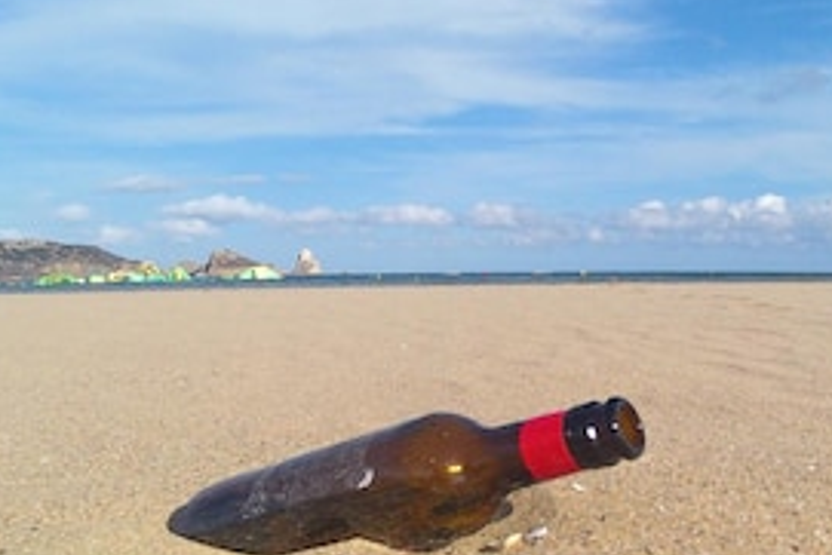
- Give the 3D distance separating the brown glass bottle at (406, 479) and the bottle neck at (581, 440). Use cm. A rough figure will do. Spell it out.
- Eleven centimetres
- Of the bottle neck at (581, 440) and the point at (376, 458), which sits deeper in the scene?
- The point at (376, 458)
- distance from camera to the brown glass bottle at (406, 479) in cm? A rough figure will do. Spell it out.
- Fifty-two centimetres
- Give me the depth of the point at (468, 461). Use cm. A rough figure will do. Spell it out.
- Fifty-one centimetres
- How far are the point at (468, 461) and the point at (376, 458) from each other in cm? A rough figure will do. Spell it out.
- Five centimetres
